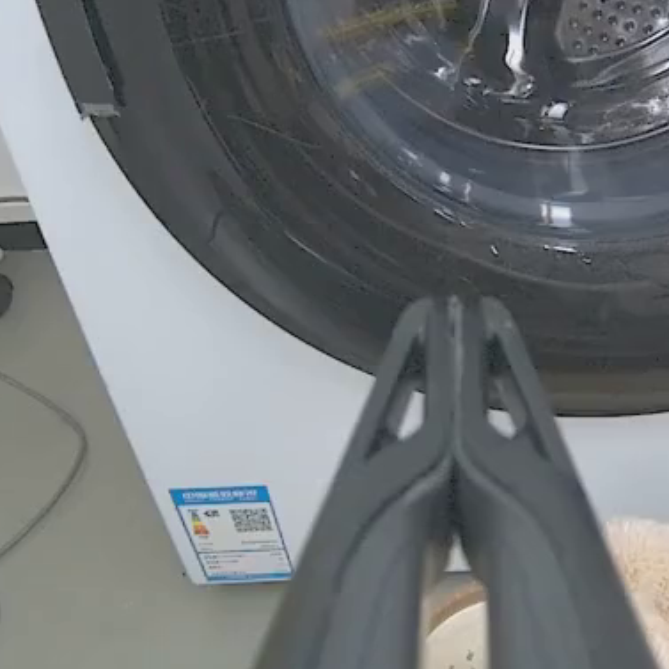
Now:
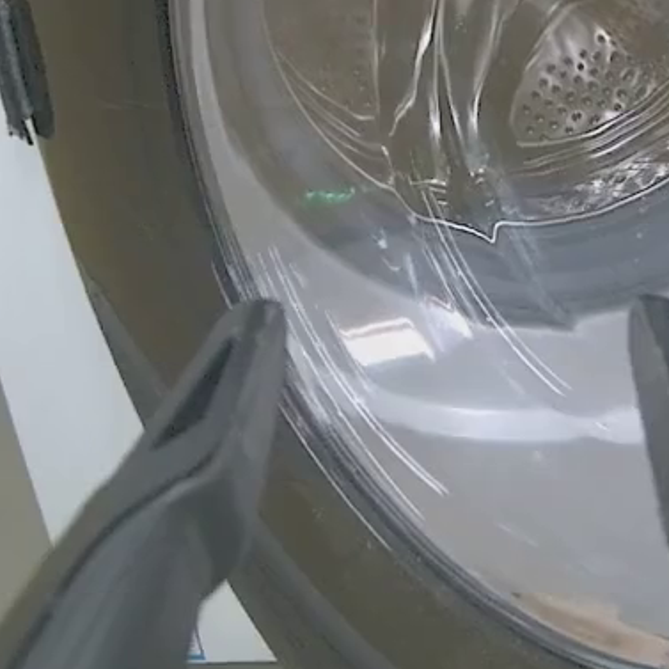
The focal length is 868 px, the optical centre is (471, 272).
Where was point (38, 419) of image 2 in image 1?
[123, 369]
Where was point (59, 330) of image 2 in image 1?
[135, 286]
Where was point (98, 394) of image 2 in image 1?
[177, 344]
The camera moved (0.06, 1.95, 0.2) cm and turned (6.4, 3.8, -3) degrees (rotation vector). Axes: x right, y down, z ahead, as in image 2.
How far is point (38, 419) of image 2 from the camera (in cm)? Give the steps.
In image 1: (123, 369)
Lens distortion: small
Without the rotation = (123, 369) rotated by (-6.4, -3.8, 3) degrees = (40, 452)
Parallax in y = 452 - 419 = 33 px
Pixels from centre = 452 - 272 = 180 px
Depth = (focal length * move down - pixels from centre * move ahead) / parallax = (868 * 1.95 - 180 * 0.2) / 33 = (1692.6 - 36) / 33 = 1656.6 / 33 = 50.2 cm
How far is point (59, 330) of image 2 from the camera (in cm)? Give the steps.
In image 1: (135, 286)
Lens distortion: small
Without the rotation = (135, 286) rotated by (-6.4, -3.8, 3) degrees = (61, 365)
Parallax in y = 365 - 330 = 35 px
Pixels from centre = 365 - 272 = 93 px
Depth = (focal length * move down - pixels from centre * move ahead) / parallax = (868 * 1.95 - 93 * 0.2) / 35 = (1692.6 - 18.6) / 35 = 1674 / 35 = 47.8 cm
